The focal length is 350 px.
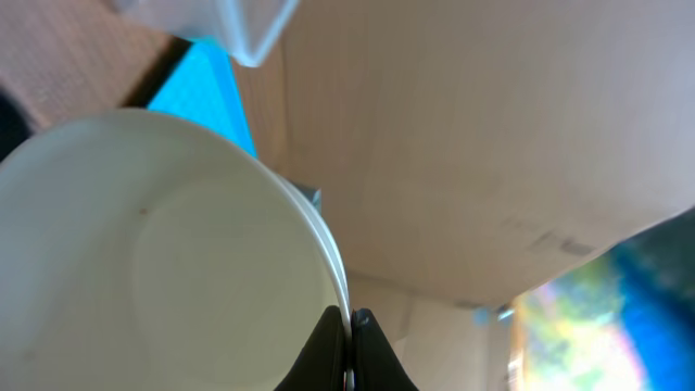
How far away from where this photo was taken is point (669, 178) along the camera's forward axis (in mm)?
562

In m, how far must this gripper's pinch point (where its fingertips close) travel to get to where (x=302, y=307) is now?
0.034

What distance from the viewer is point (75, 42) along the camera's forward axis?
0.218 meters

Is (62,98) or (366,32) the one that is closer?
(62,98)

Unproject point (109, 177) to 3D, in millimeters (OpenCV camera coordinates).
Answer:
(-78, -6, 114)

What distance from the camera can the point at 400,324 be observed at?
125.1cm

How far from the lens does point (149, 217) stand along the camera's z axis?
12.6cm

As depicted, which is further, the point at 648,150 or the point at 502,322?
the point at 502,322

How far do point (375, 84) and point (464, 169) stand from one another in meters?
0.250

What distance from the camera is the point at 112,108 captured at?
0.260m

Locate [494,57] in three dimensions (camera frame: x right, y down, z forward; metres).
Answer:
(0.205, -0.196, 0.494)

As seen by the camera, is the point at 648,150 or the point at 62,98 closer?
the point at 62,98

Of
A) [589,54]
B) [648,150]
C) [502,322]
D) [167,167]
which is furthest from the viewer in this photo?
[502,322]

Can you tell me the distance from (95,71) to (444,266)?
3.217 ft

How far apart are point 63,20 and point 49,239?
167 mm

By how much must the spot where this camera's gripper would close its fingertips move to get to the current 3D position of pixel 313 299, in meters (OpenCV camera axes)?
(-0.011, 0.002, 0.029)

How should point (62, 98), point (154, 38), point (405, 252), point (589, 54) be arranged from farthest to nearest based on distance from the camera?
point (405, 252) > point (589, 54) > point (154, 38) > point (62, 98)

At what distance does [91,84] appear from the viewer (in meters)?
0.237

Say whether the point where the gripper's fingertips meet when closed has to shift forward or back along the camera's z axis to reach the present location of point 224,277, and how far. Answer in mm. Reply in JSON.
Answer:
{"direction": "forward", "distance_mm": 33}

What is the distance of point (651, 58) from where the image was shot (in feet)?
1.422

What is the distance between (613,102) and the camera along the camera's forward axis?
49.3 centimetres

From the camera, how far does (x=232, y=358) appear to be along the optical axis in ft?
0.434

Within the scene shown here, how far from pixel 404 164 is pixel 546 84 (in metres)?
0.304

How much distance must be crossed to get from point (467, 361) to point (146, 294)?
1.261m

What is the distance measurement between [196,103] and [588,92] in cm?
51.5

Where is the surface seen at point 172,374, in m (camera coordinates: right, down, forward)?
(-0.067, 0.067, 0.133)

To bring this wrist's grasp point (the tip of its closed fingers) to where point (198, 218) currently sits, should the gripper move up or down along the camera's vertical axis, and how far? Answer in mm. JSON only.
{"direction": "up", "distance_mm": 26}
